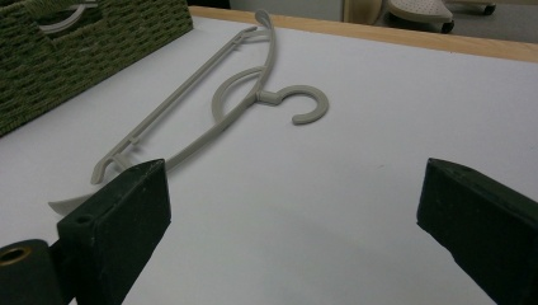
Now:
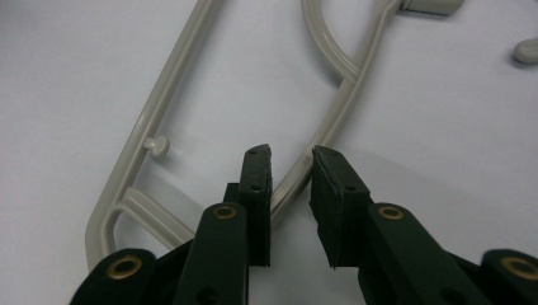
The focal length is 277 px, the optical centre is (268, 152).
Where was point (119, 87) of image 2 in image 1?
[125, 125]
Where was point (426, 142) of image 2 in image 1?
[249, 147]
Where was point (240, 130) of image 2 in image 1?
[174, 141]
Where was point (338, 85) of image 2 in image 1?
[221, 127]
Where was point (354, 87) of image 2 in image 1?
[227, 127]
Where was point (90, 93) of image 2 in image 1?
[111, 127]
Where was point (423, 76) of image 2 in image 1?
[257, 124]
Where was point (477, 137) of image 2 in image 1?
[270, 145]
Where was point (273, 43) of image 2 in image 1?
[199, 111]
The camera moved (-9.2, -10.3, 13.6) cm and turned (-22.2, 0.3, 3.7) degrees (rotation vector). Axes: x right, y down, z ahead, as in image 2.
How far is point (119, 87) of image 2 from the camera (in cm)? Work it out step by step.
Same point in image 1: (125, 125)
Lens distortion: small
Corrected for the turn = (125, 125) rotated by (22.2, -0.3, -3.7) degrees = (101, 17)
Parallax in y = 17 − 87 = -70 px
Pixels from centre = 17 − 152 = -135 px
Depth = (focal length × move down − pixels from centre × move ahead) / parallax = (277 × (-10.3) − (-135) × 13.6) / (-70) = (-2853.1 − (-1836)) / (-70) = -1017.1 / (-70) = 14.5 cm
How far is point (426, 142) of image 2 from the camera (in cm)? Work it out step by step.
Same point in image 1: (249, 147)
Lens distortion: small
Corrected for the turn = (249, 147) rotated by (22.2, -0.3, -3.7) degrees = (242, 35)
Parallax in x = 242 − 426 = -184 px
Pixels from centre = 242 − 268 = -26 px
Depth = (focal length × move right − pixels from centre × move ahead) / parallax = (277 × (-9.2) − (-26) × 13.6) / (-184) = (-2548.4 − (-353.6)) / (-184) = -2194.8 / (-184) = 11.9 cm
